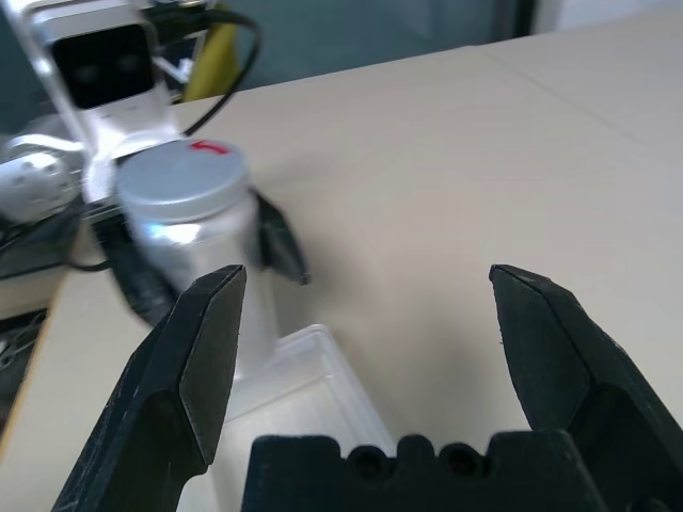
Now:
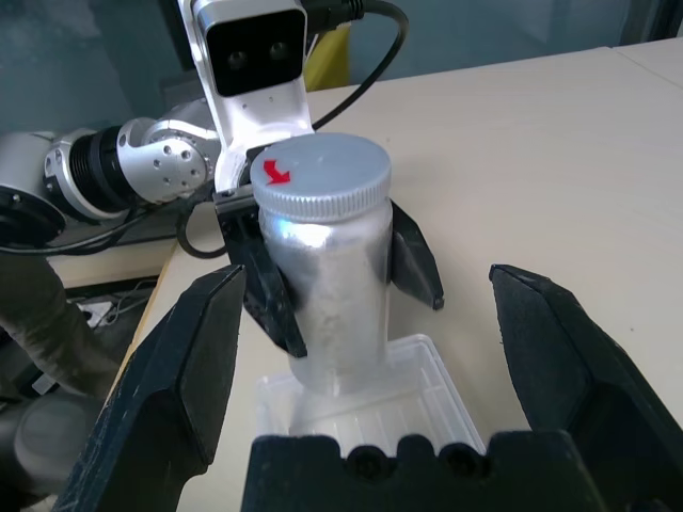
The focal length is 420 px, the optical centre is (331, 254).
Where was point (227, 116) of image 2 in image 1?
[89, 128]
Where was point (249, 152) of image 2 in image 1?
[118, 161]
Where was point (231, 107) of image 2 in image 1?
[91, 118]
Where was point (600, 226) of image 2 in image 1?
[477, 205]
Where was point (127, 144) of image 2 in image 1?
out of view
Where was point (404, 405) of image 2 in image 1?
[313, 393]
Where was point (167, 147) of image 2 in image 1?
[28, 163]
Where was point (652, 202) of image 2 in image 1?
[518, 179]
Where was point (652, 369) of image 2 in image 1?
hidden
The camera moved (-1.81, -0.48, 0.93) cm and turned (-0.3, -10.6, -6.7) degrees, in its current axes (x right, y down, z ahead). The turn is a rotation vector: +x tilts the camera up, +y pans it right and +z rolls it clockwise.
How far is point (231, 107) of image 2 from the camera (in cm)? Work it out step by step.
Match in image 1: (91, 118)
Lens distortion: small
Without the rotation = (91, 118) rotated by (0.3, 10.6, 6.7) degrees = (200, 106)
Disparity in x = 200 - 231 = -31 px
Pixels from centre = 200 - 331 = -131 px
Depth = (focal length × move right - pixels from centre × move ahead) / disparity = (420 × (-1.81) - (-131) × 0.93) / (-31) = (-760.2 - (-121.83)) / (-31) = -638.37 / (-31) = 20.6 cm
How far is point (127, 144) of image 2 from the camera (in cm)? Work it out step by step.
Match in image 1: out of view, so can't triangulate
Depth ≈ 26.0 cm
